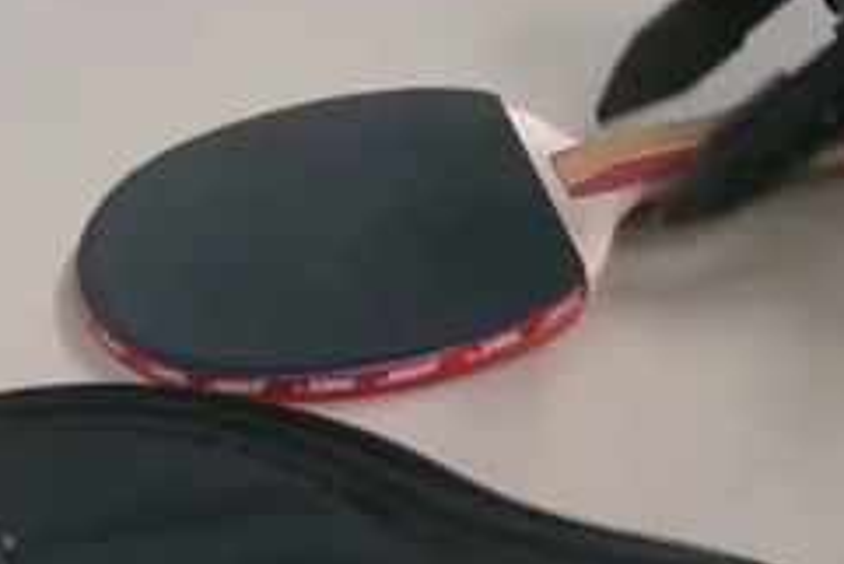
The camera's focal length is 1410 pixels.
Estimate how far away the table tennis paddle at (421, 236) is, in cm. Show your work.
True span ≈ 16.3 cm
Edges: (78, 280), (627, 211)
Span in pixels = √((627 − 78)² + (280 − 211)²) = 553 px
Depth = focal length × true span / span in pixels = 1410 × 16.3 / 553 = 41.6 cm
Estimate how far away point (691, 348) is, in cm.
37.5
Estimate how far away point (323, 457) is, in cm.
34.6
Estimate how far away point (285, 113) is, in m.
0.475
